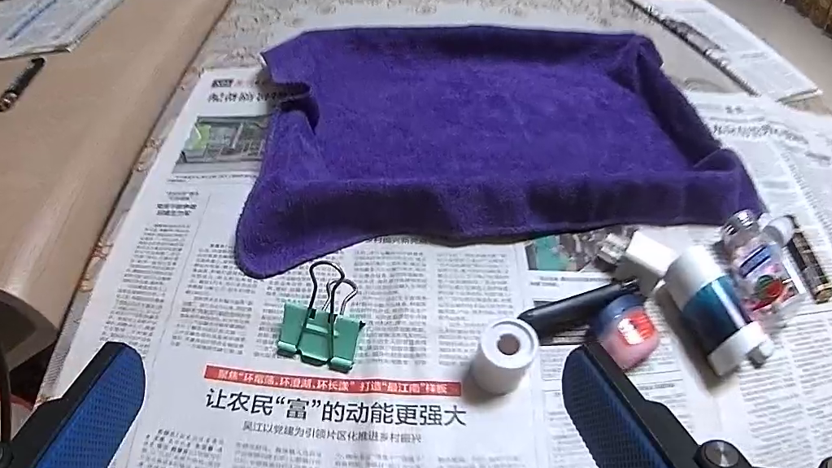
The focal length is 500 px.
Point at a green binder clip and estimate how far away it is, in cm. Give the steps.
Location: (324, 338)
Opposite edges: (285, 303), (364, 325)
Size in pixels = sqrt((364 - 285)**2 + (325 - 303)**2) = 82 px
Actual size ~ 4.6 cm
Depth = focal length * actual size / size in pixels = 500 * 4.6 / 82 = 28.0 cm
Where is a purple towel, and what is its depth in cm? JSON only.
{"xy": [473, 133], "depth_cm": 36.2}
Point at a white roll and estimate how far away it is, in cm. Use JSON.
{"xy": [509, 345], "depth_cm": 22.8}
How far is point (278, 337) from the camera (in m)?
0.26
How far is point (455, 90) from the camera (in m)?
0.40
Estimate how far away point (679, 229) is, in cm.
29.0
